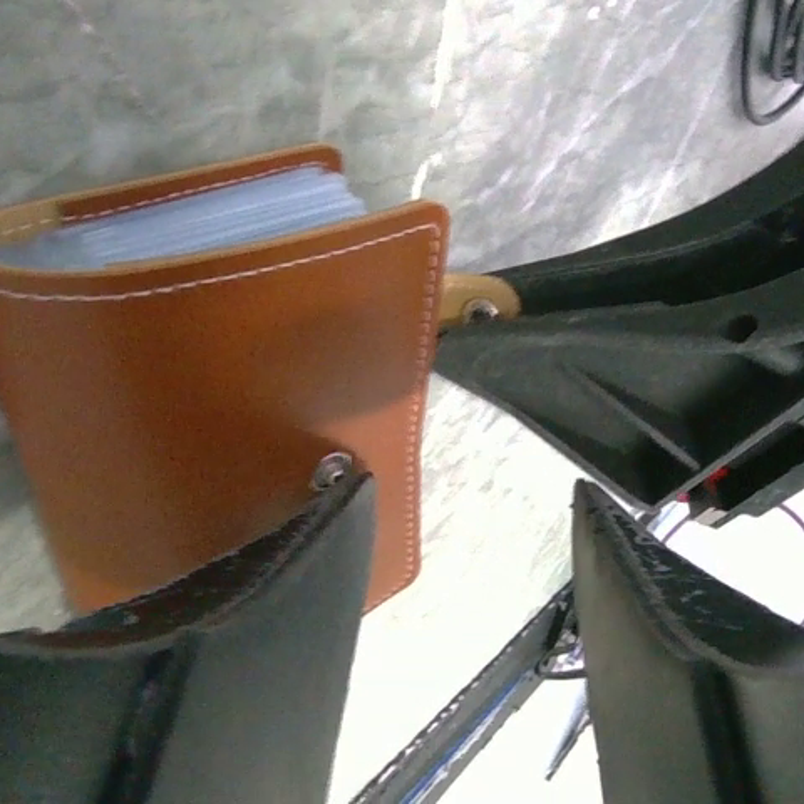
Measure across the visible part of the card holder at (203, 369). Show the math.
Physical span ≈ 7.3 cm
Edge pixels: (15, 442), (432, 357)
Span in the image = √((432 - 15)² + (442 - 357)²) = 426 px
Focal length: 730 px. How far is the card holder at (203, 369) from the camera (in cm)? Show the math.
Distance = focal length × physical span / span in the image = 730 × 7.3 / 426 = 12.5 cm
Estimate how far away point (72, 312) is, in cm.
10.0
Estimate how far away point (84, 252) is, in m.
0.108
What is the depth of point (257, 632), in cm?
8.6
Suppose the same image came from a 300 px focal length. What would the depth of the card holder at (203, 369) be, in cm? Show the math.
Distance = focal length × physical span / span in the image = 300 × 7.3 / 426 = 5.1 cm
